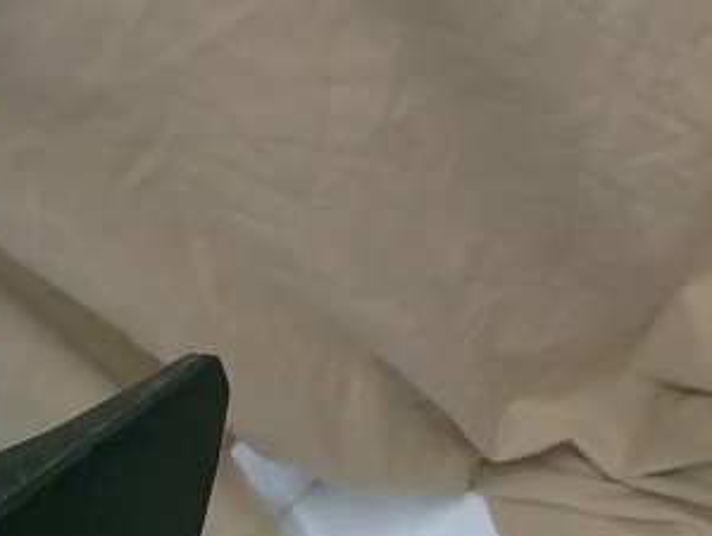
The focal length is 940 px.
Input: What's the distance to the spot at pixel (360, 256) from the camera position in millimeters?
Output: About 391 mm.
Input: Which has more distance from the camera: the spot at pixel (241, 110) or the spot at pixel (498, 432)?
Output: The spot at pixel (498, 432).
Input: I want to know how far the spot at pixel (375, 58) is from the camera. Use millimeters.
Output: About 344 mm.
